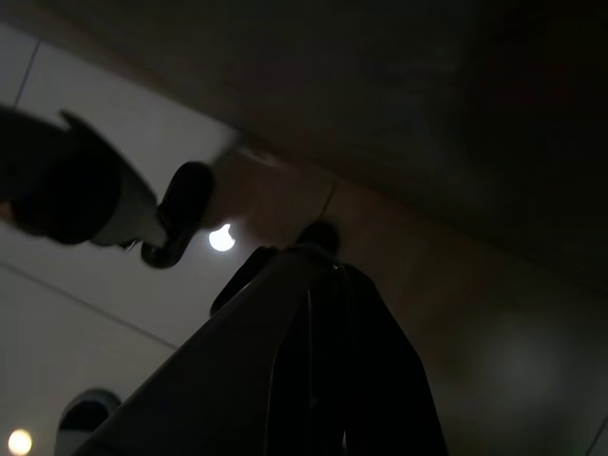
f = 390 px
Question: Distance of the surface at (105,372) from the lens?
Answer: 0.660 m

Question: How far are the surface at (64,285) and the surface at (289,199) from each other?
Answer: 0.422 m

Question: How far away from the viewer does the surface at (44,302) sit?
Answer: 0.667 m

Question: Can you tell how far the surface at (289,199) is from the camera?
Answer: 0.624 m

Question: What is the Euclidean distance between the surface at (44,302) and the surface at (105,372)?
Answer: 0.165 m

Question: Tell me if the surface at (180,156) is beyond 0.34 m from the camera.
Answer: yes

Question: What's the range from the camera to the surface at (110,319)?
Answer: 0.658 m

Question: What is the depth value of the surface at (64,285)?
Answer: 0.664 m

